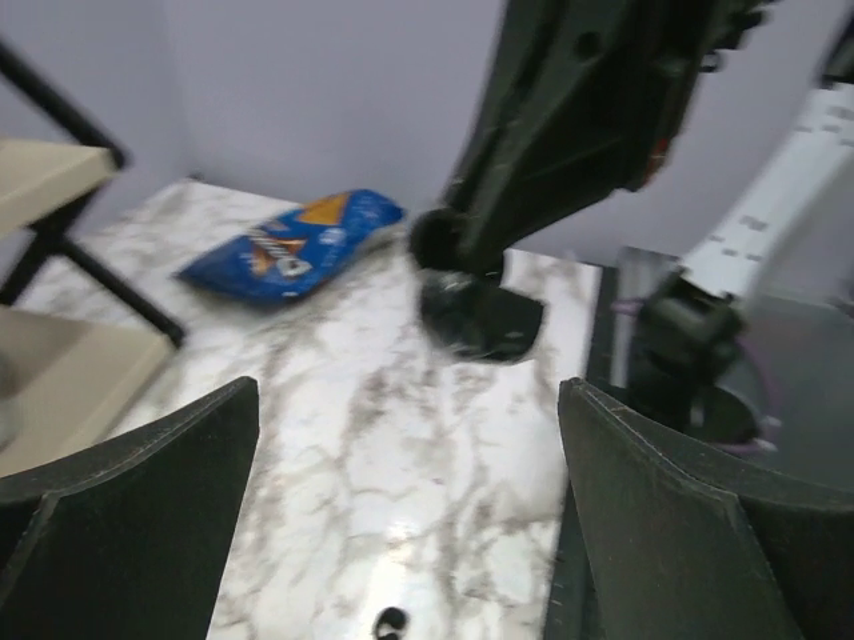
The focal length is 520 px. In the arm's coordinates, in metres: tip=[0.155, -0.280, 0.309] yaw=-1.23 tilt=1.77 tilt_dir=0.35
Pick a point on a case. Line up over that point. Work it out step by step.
Case: pixel (481, 319)
Spot straight below the gripper: below the picture
Offset right in the picture ≈ 0.020 m
Offset up in the picture ≈ 0.016 m
Picture right, in the arm's axes = (cos(yaw), sin(yaw)) = (cos(-1.23), sin(-1.23)) = (0.334, -0.942)
Picture up, in the arm's axes = (-sin(yaw), cos(yaw)) = (0.942, 0.334)
Move = offset right × picture right + offset up × picture up = 0.020 × (0.334, -0.942) + 0.016 × (0.942, 0.334) = (0.022, -0.013) m
Goal = tip + move = (0.155, -0.280) + (0.022, -0.013) = (0.177, -0.293) m
Length of the move = √(0.022² + (-0.013)²) = 0.026 m
Lined up to begin with (within 0.02 m)? 0.026 ≥ 0.02, so no
